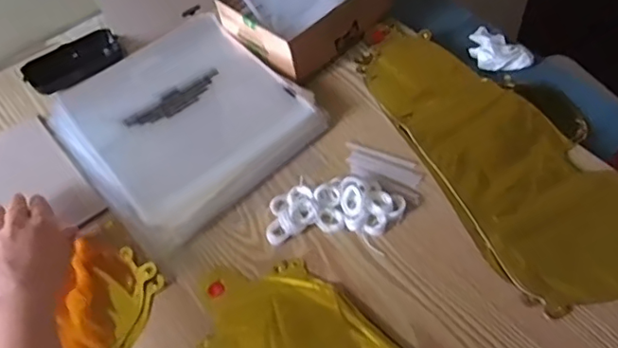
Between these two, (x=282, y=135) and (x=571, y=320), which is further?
(x=282, y=135)

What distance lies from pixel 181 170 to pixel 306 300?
19.2 centimetres

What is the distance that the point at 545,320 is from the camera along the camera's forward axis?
0.471 m

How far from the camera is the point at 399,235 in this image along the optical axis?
0.533m

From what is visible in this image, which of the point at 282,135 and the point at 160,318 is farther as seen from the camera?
the point at 282,135

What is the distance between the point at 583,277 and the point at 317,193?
0.268 m

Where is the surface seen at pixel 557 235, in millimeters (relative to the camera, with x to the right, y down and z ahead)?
(245, 61, 518)

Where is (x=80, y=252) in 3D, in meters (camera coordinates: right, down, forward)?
(-0.223, 0.077, 0.562)

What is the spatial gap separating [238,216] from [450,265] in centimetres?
21.7

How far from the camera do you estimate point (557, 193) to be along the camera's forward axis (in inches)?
20.97

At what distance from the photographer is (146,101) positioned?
627 mm

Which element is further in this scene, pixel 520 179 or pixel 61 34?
pixel 61 34

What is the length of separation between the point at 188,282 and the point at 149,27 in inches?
13.96

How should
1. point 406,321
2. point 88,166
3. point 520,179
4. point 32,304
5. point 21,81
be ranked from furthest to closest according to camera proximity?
point 21,81
point 88,166
point 520,179
point 406,321
point 32,304

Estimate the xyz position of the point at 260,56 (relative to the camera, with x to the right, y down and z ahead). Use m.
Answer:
(-0.056, -0.138, 0.648)

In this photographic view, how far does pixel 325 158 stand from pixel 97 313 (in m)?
0.268

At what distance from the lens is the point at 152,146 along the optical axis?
1.944ft

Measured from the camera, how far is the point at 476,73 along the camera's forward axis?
25.77 inches

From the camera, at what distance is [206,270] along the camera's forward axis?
533 millimetres

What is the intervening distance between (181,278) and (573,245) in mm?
379

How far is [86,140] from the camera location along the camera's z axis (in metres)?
0.597

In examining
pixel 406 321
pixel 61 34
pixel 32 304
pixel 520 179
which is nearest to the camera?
pixel 32 304

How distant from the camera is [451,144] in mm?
579
